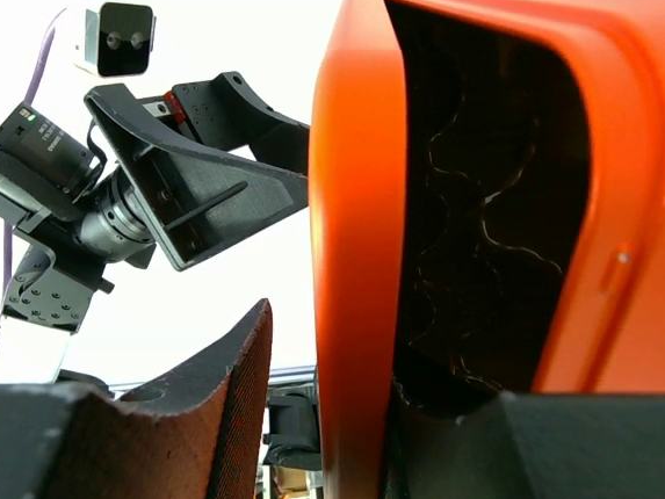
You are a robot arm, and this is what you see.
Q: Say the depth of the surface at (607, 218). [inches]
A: 2.5 inches
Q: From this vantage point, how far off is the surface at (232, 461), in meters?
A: 0.076 meters
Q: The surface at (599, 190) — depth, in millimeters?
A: 63 millimeters
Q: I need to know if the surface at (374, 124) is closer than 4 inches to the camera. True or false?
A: true
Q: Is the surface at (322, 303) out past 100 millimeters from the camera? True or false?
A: false
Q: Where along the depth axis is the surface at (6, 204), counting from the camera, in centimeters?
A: 29.2 centimeters
